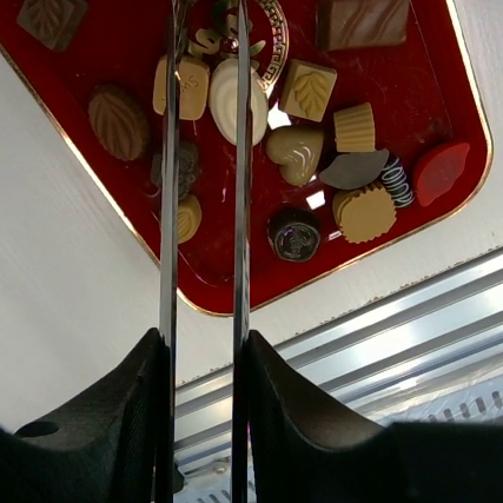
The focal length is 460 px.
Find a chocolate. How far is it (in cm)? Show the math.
Pixel: (362, 212)
Edges: (334, 221), (395, 205)
Apparent span = sqrt((395 - 334)^2 + (221 - 205)^2) = 63 px
Real span ≈ 3.0 cm
Distance from the camera = focal length * real span / apparent span = 460 * 3.0 / 63 = 21.9 cm
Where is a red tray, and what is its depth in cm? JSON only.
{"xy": [111, 46], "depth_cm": 20.7}
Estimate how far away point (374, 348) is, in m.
0.294
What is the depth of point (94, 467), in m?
0.050
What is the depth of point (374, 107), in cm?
21.8
